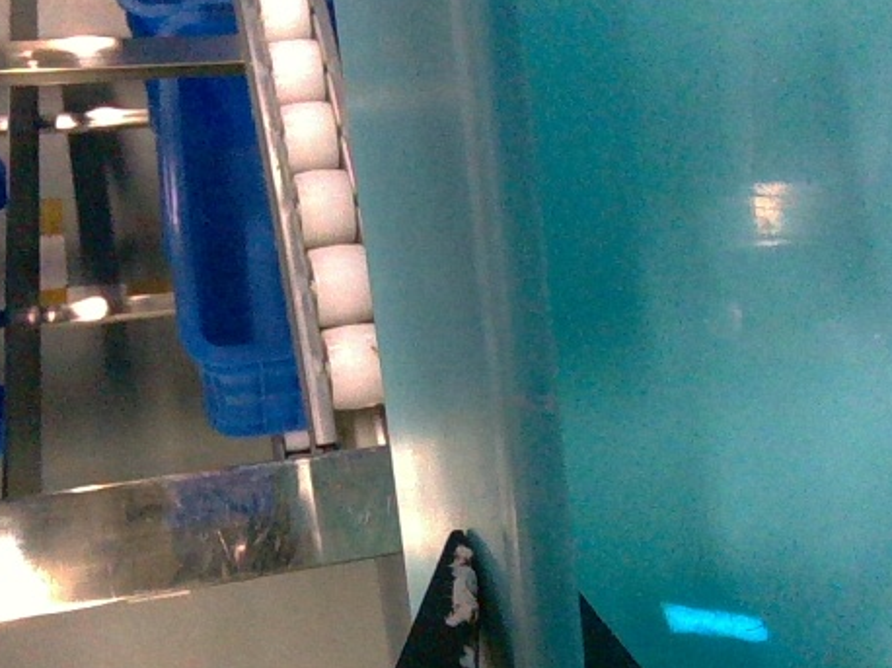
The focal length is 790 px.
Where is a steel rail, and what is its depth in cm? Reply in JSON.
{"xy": [76, 550], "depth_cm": 24.8}
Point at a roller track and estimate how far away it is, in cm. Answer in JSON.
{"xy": [310, 152], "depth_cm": 32.5}
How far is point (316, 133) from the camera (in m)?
0.330
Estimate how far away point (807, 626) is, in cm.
17.5
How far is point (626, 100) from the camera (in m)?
0.173
